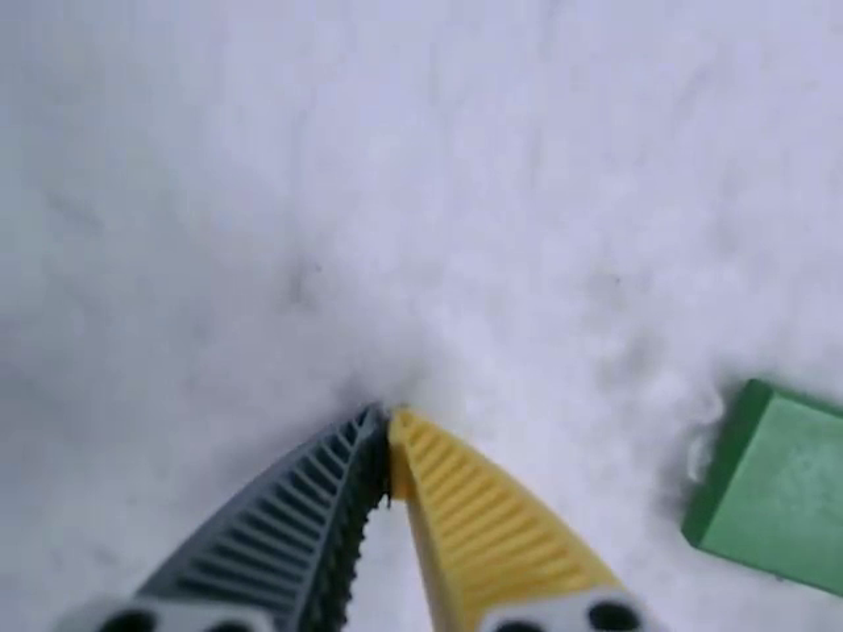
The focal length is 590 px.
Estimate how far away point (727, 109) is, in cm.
10.9
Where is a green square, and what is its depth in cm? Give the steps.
Location: (771, 489)
Endpoints: (758, 569), (815, 399)
Size in the image = sqrt((815 - 758)**2 + (569 - 399)**2) = 179 px
True size ~ 3.5 cm
Distance = focal length * true size / size in the image = 590 * 3.5 / 179 = 11.5 cm
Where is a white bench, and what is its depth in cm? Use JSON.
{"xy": [397, 158], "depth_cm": 11.3}
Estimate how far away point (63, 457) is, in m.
0.128
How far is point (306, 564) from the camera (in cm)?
8.3
